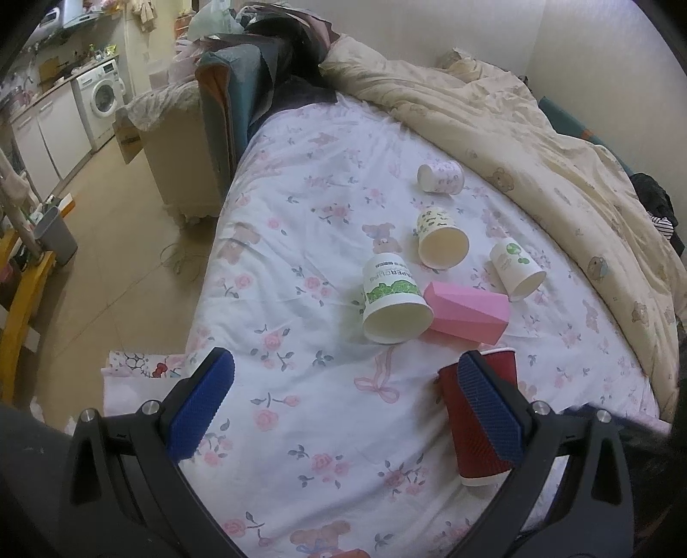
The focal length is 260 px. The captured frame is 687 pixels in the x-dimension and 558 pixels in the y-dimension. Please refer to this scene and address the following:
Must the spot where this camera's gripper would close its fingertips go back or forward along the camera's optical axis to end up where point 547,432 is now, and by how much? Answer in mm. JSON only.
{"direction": "back", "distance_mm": 79}

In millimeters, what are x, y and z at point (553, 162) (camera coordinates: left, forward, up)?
(-613, 543, 334)

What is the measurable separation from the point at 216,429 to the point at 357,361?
15.4cm

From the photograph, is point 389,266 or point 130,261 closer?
point 389,266

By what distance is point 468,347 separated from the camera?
0.286 meters

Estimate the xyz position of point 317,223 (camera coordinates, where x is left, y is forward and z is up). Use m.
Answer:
(0.038, 0.361, 0.073)

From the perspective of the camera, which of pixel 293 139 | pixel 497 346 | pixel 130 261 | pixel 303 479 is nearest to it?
pixel 303 479

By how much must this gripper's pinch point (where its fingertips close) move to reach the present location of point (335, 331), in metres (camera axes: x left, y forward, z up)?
(0.010, 0.146, -0.024)

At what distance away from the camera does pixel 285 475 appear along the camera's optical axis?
0.173 meters

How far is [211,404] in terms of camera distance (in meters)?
0.085

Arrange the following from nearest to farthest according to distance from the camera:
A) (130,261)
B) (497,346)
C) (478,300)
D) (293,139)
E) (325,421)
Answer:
(325,421)
(478,300)
(497,346)
(293,139)
(130,261)

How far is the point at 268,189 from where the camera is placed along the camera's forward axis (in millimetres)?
371

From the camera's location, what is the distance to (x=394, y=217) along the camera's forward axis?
397 mm

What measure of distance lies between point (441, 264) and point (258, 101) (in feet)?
1.608

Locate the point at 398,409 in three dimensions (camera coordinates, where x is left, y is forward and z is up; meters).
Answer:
(-0.052, 0.234, -0.132)

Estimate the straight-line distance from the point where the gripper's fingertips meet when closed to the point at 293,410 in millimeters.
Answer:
131

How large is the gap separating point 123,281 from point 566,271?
133.7cm

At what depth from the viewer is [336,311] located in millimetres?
291

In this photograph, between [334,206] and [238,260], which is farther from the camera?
[334,206]

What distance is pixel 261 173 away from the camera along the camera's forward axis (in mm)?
390

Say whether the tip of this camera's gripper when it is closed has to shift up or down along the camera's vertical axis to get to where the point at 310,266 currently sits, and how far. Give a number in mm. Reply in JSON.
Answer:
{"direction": "up", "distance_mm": 46}

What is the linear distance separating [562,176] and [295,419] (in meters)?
0.837

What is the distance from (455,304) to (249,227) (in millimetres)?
264

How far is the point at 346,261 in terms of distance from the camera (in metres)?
0.334

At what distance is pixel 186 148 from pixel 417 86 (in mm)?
707

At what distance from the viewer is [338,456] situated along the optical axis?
0.639ft

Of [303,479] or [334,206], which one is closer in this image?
[303,479]
